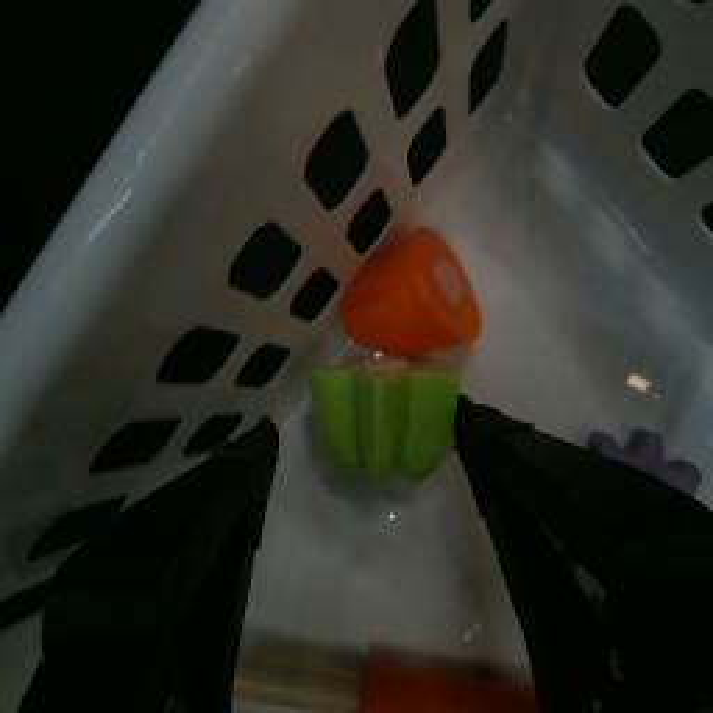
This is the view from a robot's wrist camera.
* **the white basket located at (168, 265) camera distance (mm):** 81
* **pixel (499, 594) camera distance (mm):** 167
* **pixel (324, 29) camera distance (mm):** 75
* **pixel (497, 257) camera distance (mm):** 164
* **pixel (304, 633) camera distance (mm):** 180
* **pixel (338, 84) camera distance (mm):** 86
